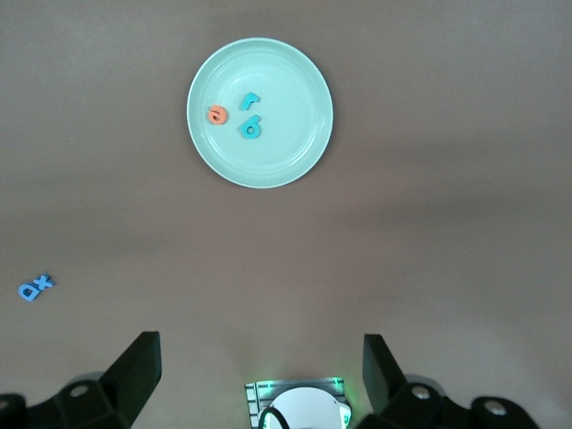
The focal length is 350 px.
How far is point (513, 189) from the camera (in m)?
0.536
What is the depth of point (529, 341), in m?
0.641
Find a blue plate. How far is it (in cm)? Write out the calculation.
Position in the image: (292, 109)
Edges: (260, 38), (260, 188)
Size in pixels = 188 − 38 = 150 px
Physical size ≈ 19.9 cm
Distance from the camera = focal length × physical size / size in pixels = 350 × 19.9 / 150 = 46.4 cm
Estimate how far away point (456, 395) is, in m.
0.692
